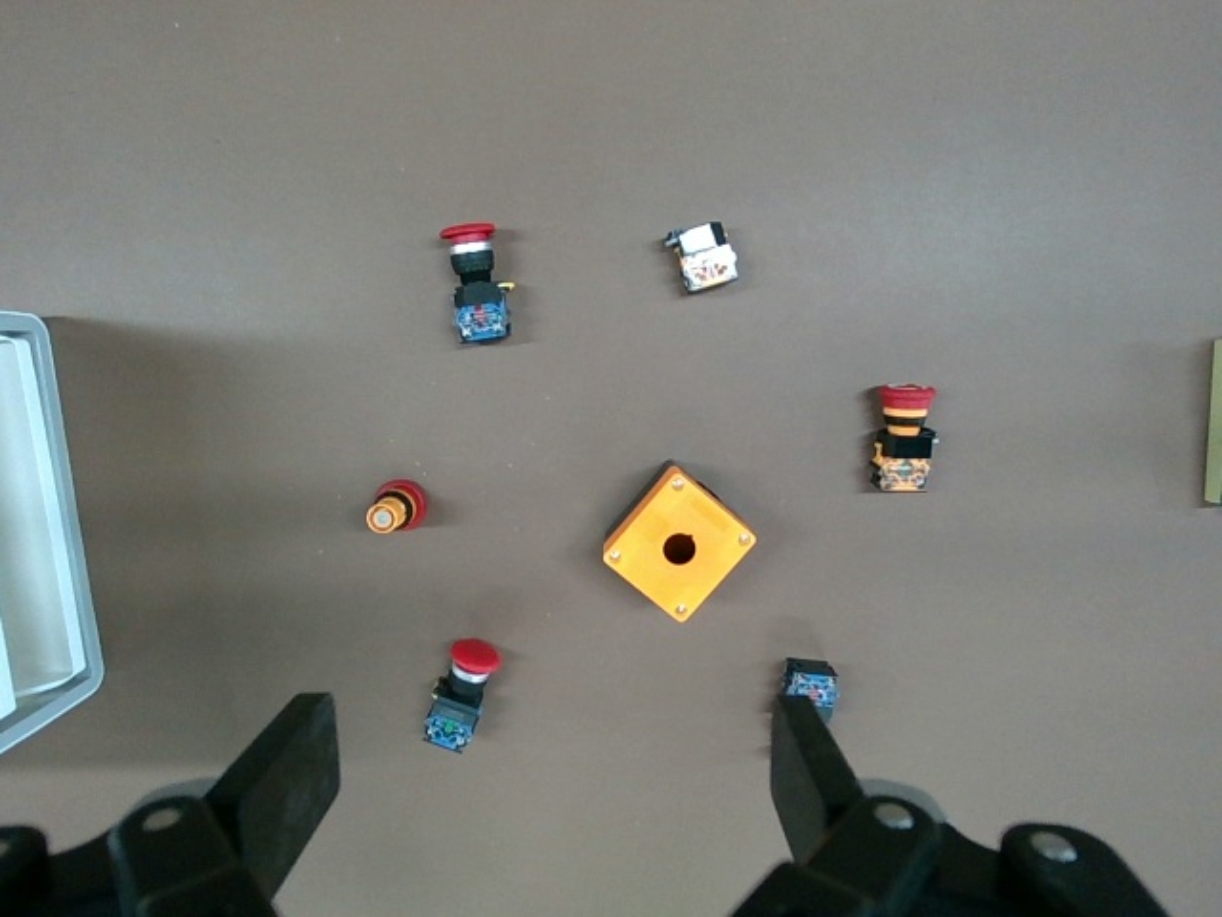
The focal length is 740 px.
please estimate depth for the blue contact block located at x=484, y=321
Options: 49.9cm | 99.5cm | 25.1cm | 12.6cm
49.9cm
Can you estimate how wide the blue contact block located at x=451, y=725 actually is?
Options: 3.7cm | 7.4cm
3.7cm
